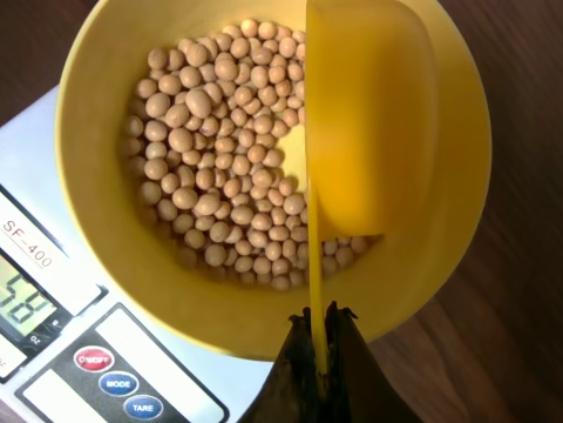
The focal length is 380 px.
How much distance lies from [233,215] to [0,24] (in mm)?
130

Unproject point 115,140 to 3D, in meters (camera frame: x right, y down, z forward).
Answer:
(-0.061, -0.026, 0.145)

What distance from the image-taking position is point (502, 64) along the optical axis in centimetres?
20.3

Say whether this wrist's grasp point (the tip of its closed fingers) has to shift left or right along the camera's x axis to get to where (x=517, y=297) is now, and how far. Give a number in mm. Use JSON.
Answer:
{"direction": "right", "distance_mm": 128}

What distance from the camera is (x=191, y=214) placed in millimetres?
157

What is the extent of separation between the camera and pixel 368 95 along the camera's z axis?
3.59 inches

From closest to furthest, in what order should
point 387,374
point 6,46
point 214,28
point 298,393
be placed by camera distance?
point 298,393 → point 214,28 → point 6,46 → point 387,374

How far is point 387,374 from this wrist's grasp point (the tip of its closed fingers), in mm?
126

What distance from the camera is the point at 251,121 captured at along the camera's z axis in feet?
0.525

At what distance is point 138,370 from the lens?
0.533 ft

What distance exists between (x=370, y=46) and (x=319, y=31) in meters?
0.013

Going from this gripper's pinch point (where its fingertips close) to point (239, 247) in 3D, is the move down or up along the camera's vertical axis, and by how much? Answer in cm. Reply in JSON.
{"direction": "up", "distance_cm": 2.0}

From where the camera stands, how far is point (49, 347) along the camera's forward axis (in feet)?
0.525

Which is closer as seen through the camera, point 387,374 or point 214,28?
point 214,28

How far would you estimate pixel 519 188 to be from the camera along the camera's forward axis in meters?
0.206

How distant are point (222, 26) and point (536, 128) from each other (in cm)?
18.1

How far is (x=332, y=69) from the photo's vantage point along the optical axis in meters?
0.092

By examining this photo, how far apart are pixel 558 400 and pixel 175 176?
25.0 cm

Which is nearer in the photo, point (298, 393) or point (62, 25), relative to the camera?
point (298, 393)

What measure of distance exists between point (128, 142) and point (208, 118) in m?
0.031

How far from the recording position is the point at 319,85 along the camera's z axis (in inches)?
3.61

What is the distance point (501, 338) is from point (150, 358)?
18.5 centimetres

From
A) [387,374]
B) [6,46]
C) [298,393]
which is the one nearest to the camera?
[298,393]

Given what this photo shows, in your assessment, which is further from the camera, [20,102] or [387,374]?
[387,374]

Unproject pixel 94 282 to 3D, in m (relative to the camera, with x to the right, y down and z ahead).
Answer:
(-0.074, 0.028, 0.158)

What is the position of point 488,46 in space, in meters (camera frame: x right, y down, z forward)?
(0.115, -0.092, 0.202)

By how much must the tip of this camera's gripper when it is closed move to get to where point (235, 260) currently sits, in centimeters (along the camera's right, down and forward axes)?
(-2.6, -1.5, 6.3)
